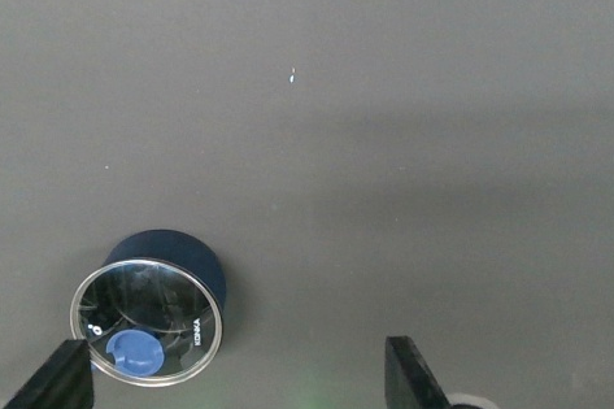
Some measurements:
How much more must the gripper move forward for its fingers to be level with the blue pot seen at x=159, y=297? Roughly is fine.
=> 15 inches
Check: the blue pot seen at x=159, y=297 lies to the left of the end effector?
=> yes
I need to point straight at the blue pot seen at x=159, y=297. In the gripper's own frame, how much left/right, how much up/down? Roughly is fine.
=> left: 5 inches, then down: 4 inches
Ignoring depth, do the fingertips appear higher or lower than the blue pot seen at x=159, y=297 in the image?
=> lower
